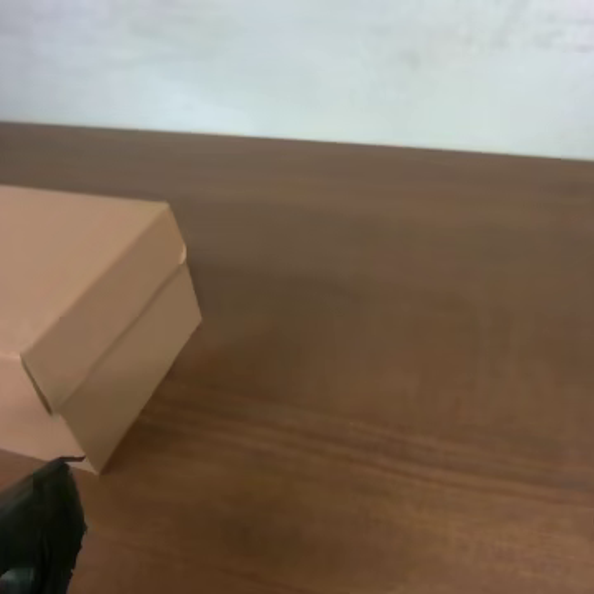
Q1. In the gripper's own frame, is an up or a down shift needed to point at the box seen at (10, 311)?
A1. down

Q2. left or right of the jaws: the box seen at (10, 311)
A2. left

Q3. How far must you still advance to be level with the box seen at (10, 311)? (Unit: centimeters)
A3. 16.0

